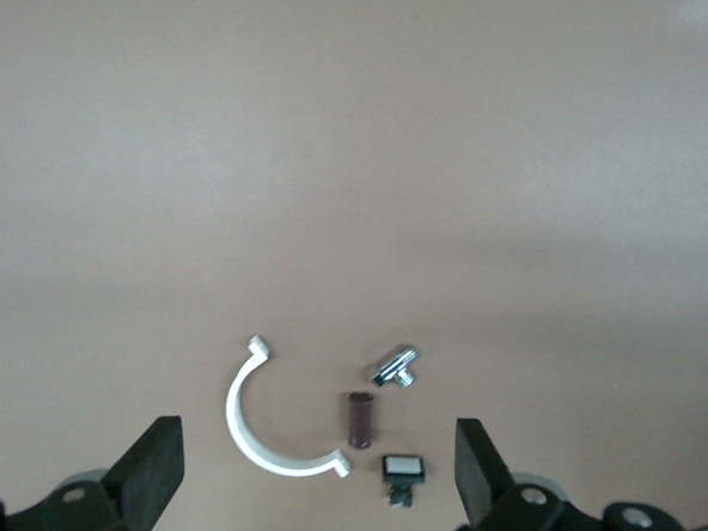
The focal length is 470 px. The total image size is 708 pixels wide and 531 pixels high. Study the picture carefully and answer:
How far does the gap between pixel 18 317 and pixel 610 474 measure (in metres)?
0.76

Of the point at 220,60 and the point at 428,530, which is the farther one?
the point at 428,530

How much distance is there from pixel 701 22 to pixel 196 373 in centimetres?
68.9

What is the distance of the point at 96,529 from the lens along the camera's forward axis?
8.9cm

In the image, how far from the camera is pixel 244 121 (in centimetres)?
51.8

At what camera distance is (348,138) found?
1.706 ft

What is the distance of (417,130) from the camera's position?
1.700ft

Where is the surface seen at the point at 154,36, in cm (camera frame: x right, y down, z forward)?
(-22.0, -25.2, 50.6)

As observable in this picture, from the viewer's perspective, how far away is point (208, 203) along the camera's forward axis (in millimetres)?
532

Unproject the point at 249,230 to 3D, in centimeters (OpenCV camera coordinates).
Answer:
(-12.1, -4.1, 53.6)

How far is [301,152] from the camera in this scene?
1.714 feet

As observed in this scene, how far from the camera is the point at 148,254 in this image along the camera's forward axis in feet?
1.77

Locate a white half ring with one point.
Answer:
[242,433]

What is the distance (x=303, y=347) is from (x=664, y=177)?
1.498ft

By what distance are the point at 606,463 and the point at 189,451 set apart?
1.710ft

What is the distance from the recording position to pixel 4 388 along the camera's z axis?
0.57 m

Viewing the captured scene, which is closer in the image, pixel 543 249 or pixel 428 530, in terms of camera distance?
pixel 543 249
